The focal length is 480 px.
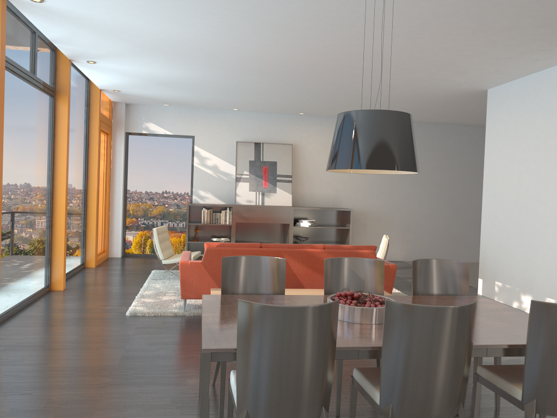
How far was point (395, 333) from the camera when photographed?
7.43ft

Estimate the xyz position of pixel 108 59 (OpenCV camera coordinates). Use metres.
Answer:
(-2.27, -1.95, 6.44)

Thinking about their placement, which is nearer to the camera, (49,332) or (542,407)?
(542,407)

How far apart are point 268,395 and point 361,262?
1799 mm

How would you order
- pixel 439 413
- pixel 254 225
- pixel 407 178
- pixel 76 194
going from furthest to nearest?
pixel 407 178, pixel 254 225, pixel 76 194, pixel 439 413

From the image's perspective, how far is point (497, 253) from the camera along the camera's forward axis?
7016mm

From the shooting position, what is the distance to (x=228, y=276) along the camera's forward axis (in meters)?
3.55

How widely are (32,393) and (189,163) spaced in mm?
7222

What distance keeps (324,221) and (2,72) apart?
7185 mm

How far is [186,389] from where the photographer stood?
3.49 meters

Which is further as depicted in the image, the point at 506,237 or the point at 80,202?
the point at 80,202

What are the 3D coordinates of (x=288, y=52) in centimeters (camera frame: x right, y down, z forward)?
(12, -184, 583)

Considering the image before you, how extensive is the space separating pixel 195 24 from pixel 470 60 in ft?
10.9

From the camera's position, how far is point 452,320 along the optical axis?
2213mm

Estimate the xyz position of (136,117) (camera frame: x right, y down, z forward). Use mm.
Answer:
(-2937, -1805, 9959)

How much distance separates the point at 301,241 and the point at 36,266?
5313 millimetres

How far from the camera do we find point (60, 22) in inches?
199

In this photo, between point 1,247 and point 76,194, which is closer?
point 1,247

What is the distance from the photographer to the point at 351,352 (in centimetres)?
239

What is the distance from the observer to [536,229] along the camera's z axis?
6.22 meters

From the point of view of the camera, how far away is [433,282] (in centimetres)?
386

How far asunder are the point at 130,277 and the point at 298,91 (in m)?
4.10

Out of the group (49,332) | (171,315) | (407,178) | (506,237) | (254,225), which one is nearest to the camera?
(49,332)
